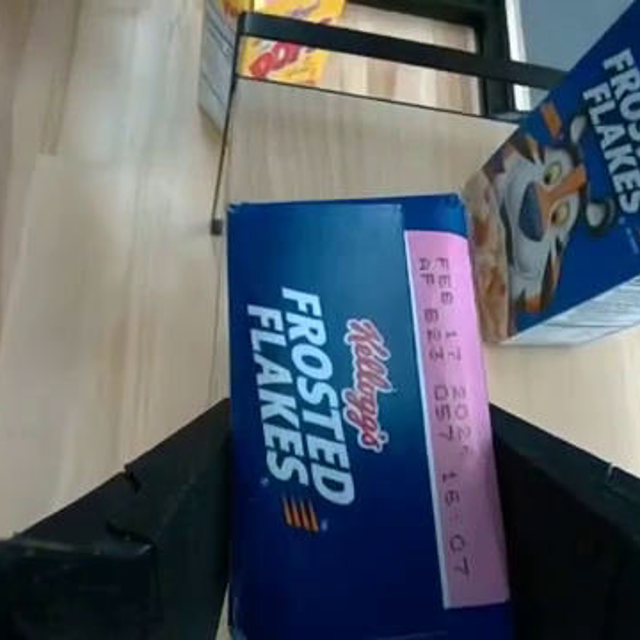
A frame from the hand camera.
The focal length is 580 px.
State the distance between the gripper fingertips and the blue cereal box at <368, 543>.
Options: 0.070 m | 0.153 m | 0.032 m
0.032 m
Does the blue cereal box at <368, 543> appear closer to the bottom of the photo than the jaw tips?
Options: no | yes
yes
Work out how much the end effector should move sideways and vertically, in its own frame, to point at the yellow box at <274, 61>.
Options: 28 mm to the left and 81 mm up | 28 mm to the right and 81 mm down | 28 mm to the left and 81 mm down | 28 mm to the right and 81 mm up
28 mm to the left and 81 mm up
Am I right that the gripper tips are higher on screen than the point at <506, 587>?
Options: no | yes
yes
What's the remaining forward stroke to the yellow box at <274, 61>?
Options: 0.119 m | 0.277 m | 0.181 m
0.277 m
